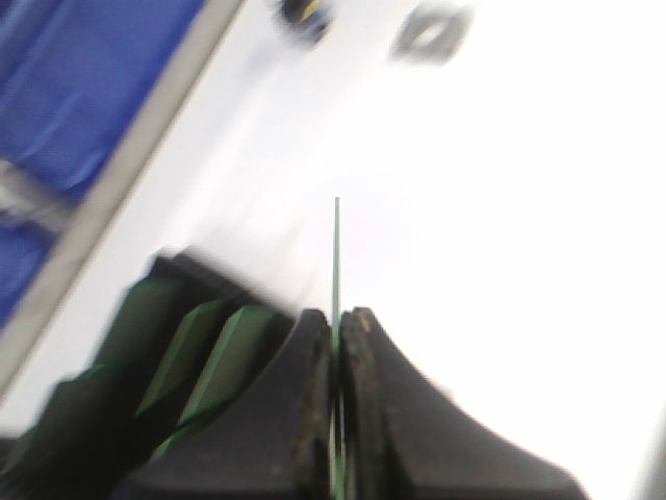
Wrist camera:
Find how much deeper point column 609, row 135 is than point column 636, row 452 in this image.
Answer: roughly 6.6 cm
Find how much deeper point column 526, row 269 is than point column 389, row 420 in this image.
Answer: roughly 26.3 cm
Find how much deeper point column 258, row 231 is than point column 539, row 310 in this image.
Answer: roughly 11.3 cm
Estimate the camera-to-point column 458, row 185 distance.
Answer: roughly 37.3 cm
